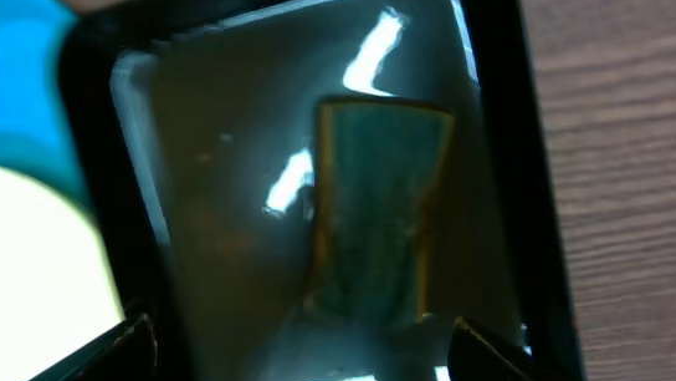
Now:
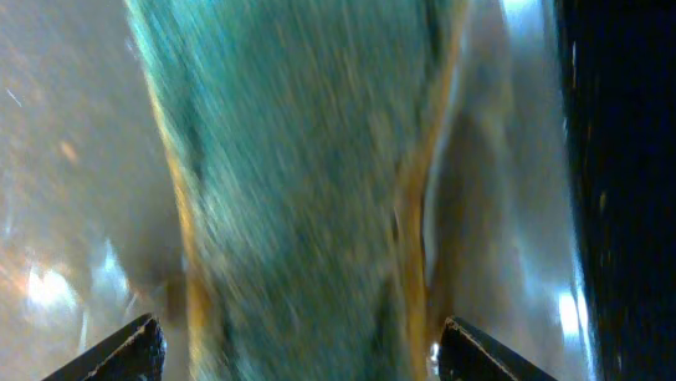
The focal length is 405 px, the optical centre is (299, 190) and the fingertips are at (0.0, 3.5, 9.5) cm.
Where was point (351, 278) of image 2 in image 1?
[395, 233]
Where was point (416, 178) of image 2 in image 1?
[425, 199]
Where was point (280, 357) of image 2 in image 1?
[362, 264]
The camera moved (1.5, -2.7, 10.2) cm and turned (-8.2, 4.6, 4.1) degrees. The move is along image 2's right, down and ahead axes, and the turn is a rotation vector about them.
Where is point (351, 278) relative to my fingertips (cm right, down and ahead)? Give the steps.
Match in image 1: (395, 233)
Lens distortion: small
With the camera's turn undone = (395, 233) rotated by (8.2, -4.6, -4.1) degrees = (362, 169)
Parallax in y = 169 - 278 = -109 px
Pixels from centre = 169 - 190 = -21 px
Depth = (focal length * move down - pixels from centre * move ahead) / parallax = (405 * (-2.7) - (-21) * 10.2) / (-109) = (-1093.5 - (-214.2)) / (-109) = -879.3 / (-109) = 8.1 cm
Right of the camera = (x - centre x) * depth / focal length = (351 - 299) * 8.1 / 405 = 1.0 cm
Down from the camera = (y - centre y) * depth / focal length = (278 - 190) * 8.1 / 405 = 1.8 cm
From the fingertips = (right, down, depth) - fingertips = (1.0, 1.8, 8.1) - (0.0, 3.5, 9.5) = (1.0, -1.7, -1.4) cm
Is that point where the fingertips would close? no
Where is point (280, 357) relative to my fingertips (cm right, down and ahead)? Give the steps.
Match in image 1: (362, 264)
Lens distortion: small
With the camera's turn undone = (362, 264) rotated by (8.2, -4.6, -4.1) degrees = (331, 201)
Parallax in y = 201 - 357 = -156 px
Pixels from centre = 201 - 190 = 11 px
Depth = (focal length * move down - pixels from centre * move ahead) / parallax = (405 * (-2.7) - 11 * 10.2) / (-156) = (-1093.5 - 112.2) / (-156) = -1205.7 / (-156) = 7.7 cm
Right of the camera = (x - centre x) * depth / focal length = (280 - 299) * 7.7 / 405 = -0.4 cm
Down from the camera = (y - centre y) * depth / focal length = (357 - 190) * 7.7 / 405 = 3.2 cm
From the fingertips = (right, down, depth) - fingertips = (-0.4, 3.2, 7.7) - (0.0, 3.5, 9.5) = (-0.4, -0.3, -1.8) cm
Is that point where the fingertips would close? yes
